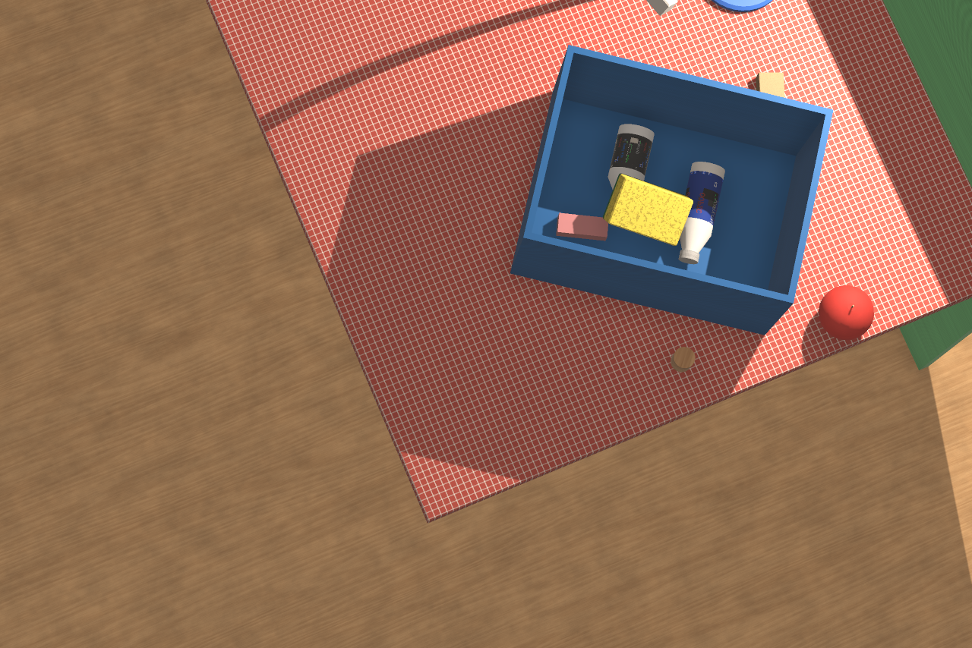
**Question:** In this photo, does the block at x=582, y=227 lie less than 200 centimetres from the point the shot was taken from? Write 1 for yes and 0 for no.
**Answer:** 0

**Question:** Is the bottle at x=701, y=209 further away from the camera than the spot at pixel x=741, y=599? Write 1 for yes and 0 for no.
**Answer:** 0

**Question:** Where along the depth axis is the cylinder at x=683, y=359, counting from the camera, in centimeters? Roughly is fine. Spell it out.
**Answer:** three hundred sixty-nine centimetres

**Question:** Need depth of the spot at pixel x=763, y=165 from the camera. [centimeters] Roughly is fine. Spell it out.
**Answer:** three hundred seventy-nine centimetres

